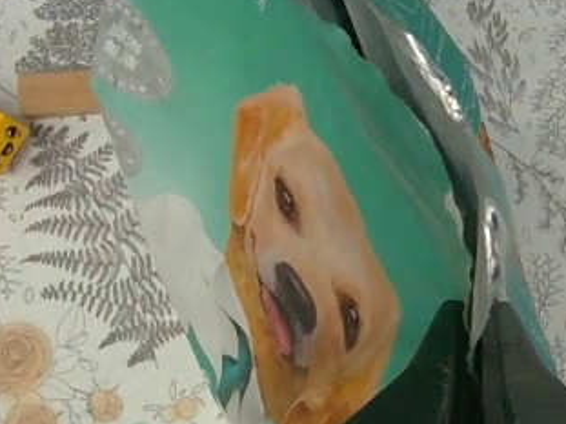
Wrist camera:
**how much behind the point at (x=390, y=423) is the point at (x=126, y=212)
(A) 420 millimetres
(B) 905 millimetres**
A

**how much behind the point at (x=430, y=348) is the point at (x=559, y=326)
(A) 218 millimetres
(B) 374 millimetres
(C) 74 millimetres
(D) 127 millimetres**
B

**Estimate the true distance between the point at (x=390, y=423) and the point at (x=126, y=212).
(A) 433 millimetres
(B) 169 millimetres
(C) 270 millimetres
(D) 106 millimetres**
A

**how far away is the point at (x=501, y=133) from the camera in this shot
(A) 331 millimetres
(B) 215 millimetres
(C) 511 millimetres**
C

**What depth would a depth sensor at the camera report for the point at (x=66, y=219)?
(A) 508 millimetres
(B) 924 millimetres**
A

